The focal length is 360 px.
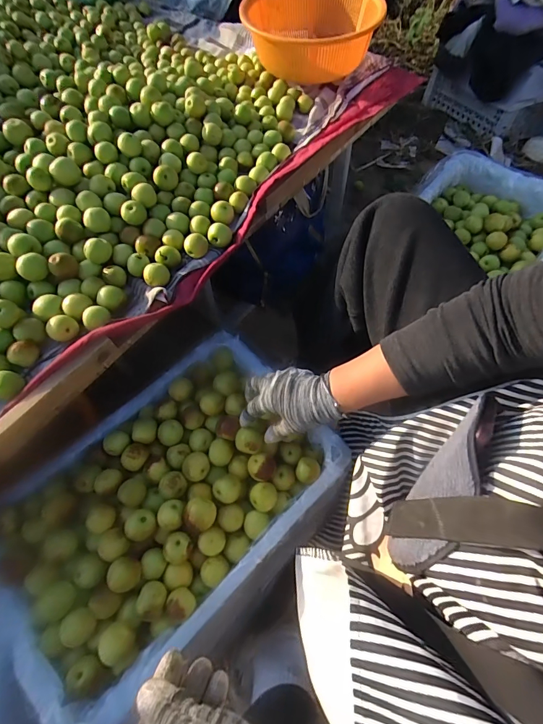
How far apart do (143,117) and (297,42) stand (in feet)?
0.95

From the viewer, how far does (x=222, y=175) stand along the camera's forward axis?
55.4cm

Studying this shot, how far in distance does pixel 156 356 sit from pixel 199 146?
1.400ft

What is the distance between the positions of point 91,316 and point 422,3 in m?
2.31

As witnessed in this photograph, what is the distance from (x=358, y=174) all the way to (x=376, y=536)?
42.25 inches

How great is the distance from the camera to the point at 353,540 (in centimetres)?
43.0

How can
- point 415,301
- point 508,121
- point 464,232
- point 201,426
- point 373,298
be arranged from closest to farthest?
point 415,301, point 373,298, point 201,426, point 464,232, point 508,121

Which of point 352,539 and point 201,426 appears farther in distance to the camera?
point 201,426

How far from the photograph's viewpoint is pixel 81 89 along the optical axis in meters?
0.60

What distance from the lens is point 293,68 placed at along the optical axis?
2.133ft

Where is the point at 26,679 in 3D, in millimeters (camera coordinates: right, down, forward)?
(-248, 319, 404)

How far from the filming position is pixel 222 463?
1.651ft

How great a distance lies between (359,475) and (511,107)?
4.449 feet

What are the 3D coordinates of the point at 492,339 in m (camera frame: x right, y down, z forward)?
(0.194, -0.020, 0.315)

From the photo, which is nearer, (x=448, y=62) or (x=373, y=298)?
(x=373, y=298)

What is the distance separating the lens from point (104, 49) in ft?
2.48

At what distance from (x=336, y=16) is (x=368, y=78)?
0.24 m

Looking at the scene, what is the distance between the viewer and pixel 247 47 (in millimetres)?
796

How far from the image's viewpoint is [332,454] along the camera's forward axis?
1.633ft

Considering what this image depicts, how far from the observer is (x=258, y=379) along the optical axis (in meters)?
0.46

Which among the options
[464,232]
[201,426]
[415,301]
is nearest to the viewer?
[415,301]

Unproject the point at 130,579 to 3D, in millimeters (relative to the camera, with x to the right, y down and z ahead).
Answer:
(-159, 243, 437)
